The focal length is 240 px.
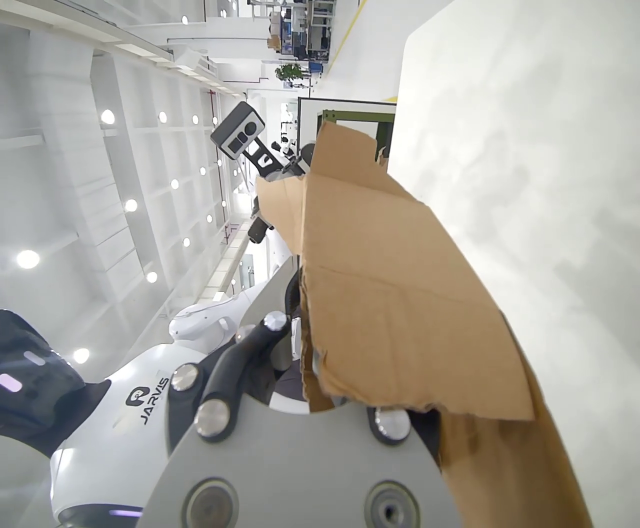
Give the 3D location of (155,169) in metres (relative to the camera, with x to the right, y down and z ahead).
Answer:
(-3.474, -1.775, 5.067)

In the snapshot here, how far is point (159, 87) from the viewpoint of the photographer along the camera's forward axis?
4.940m

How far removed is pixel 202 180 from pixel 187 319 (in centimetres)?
724.7

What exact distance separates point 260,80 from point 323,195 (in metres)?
8.078

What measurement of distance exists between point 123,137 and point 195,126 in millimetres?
2565

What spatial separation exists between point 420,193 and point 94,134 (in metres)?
5.371

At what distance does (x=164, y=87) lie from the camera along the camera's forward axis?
5.086 meters

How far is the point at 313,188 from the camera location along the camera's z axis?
0.392 feet

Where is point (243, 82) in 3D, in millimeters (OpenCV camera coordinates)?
(-2029, -4812, 6591)

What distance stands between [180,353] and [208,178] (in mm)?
7571

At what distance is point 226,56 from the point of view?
16.254ft

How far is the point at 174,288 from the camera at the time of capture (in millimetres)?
5608

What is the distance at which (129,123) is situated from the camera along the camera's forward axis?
4236mm

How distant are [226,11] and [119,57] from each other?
3.140 meters

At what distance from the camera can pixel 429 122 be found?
0.459 m

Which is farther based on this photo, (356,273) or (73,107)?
(73,107)

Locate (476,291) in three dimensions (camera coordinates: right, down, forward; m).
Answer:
(0.065, 0.016, 0.092)

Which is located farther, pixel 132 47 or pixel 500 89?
pixel 132 47

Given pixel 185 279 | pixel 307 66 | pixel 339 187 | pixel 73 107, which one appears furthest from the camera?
pixel 185 279

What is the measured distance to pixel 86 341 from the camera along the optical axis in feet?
11.904

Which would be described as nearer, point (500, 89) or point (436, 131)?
point (500, 89)

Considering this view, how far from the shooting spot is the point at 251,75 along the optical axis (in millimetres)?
6442

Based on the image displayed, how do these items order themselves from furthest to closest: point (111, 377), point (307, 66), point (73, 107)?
point (307, 66), point (73, 107), point (111, 377)
